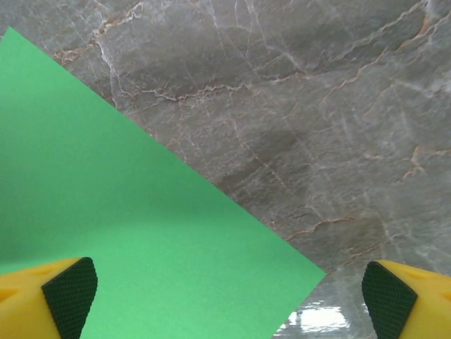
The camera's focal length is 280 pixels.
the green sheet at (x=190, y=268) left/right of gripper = Left
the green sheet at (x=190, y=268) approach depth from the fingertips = 0.025 m
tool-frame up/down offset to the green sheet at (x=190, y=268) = Down 0.024 m
